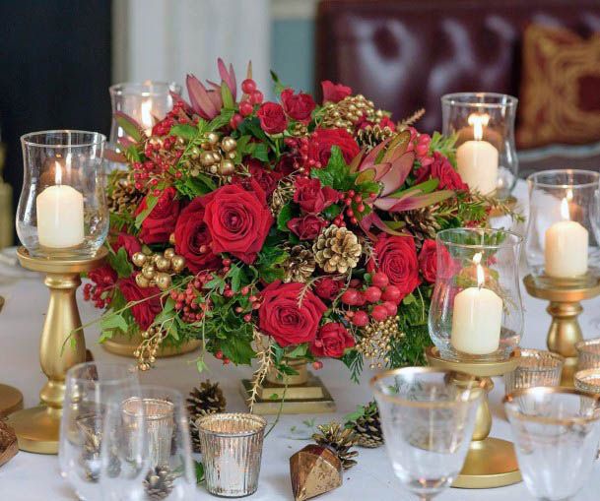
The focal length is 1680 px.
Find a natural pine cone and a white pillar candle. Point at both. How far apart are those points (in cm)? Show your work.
Natural pine cone: pixel (203, 407), depth ~ 157.8 cm
White pillar candle: pixel (477, 318), depth ~ 146.2 cm
Gap across the image ~ 26.0 cm
Depth gap = 157.8 - 146.2 = 11.6 cm
Distance = sqrt(gap across the image**2 + depth gap**2) = sqrt(26.0**2 + 11.6**2) = 28.5 cm
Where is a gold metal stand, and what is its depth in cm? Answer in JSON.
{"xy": [53, 349], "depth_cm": 157.6}
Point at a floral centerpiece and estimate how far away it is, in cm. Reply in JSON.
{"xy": [280, 228], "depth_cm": 152.6}
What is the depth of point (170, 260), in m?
1.54
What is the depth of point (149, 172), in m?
1.58
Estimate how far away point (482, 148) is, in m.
1.88
